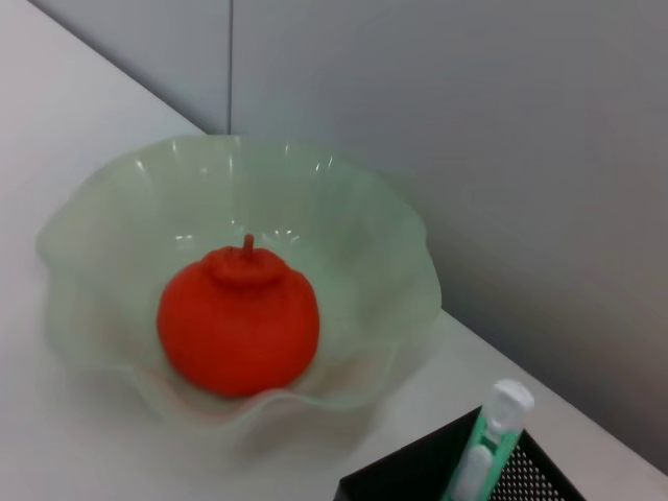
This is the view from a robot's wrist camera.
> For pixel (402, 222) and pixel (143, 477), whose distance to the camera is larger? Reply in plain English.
Depth comparison of pixel (402, 222) and pixel (143, 477): the farther is pixel (402, 222).
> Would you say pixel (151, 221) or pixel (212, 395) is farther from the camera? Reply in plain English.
Between pixel (151, 221) and pixel (212, 395), the more distant from the lens is pixel (151, 221).
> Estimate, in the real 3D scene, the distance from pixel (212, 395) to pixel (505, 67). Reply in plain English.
As the crow flies, pixel (212, 395) to pixel (505, 67) is 0.233 m.
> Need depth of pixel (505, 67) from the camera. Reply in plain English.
The distance from the camera to pixel (505, 67) is 0.327 m.
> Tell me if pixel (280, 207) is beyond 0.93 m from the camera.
no
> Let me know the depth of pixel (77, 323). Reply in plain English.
Along the camera's viewing axis, pixel (77, 323) is 0.318 m out.
